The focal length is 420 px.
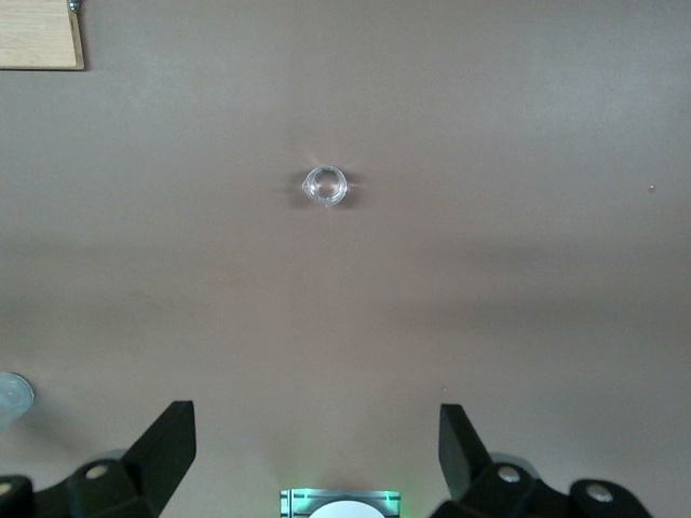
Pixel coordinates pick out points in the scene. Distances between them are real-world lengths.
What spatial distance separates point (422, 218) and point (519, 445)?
1.308ft

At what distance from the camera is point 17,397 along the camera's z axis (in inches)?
23.60

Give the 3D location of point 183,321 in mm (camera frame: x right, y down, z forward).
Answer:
(-237, 87, 597)

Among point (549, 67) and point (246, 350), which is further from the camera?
point (246, 350)

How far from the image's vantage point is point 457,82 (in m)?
0.51

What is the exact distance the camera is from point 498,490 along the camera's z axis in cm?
9.8

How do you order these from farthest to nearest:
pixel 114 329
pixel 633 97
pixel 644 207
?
1. pixel 114 329
2. pixel 644 207
3. pixel 633 97

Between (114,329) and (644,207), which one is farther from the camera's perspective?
(114,329)

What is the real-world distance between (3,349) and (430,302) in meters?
0.63

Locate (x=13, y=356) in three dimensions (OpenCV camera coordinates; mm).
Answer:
(-495, 142, 611)

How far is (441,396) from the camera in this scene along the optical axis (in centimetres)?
63.0

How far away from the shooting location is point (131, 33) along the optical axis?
0.50 metres

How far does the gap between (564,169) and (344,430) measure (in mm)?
488

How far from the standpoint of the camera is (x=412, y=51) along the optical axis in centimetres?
50.3

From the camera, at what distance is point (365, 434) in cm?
64.8

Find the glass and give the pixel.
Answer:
(325, 186)

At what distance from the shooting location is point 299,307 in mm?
591

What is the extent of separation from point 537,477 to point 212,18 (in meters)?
0.81
